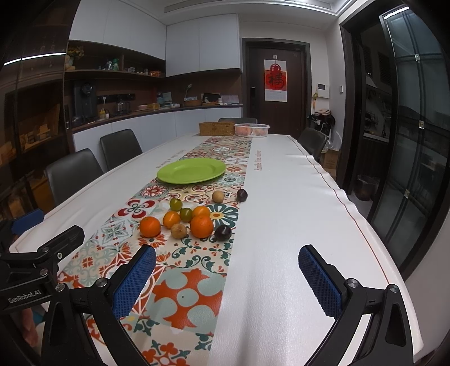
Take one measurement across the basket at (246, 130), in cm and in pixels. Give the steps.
True size ≈ 23.5 cm
Edges: (235, 130), (268, 130)
Size in pixels = 268 − 235 = 33 px
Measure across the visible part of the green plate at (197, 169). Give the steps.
True size ≈ 22.2 cm
Edges: (157, 175), (225, 166)
Size in pixels = √((225 − 157)² + (175 − 166)²) = 69 px
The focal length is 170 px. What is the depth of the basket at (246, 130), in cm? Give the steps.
Depth = focal length × true size ÷ size in pixels = 170 × 23.5 ÷ 33 = 121.1 cm
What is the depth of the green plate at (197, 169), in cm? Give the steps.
Depth = focal length × true size ÷ size in pixels = 170 × 22.2 ÷ 69 = 54.7 cm
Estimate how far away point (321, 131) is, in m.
1.93
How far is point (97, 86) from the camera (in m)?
1.13
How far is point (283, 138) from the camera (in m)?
1.14
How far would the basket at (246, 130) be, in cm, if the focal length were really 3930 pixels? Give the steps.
Depth = focal length × true size ÷ size in pixels = 3930 × 23.5 ÷ 33 = 2798.6 cm
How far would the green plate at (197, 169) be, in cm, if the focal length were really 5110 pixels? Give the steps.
Depth = focal length × true size ÷ size in pixels = 5110 × 22.2 ÷ 69 = 1644.1 cm
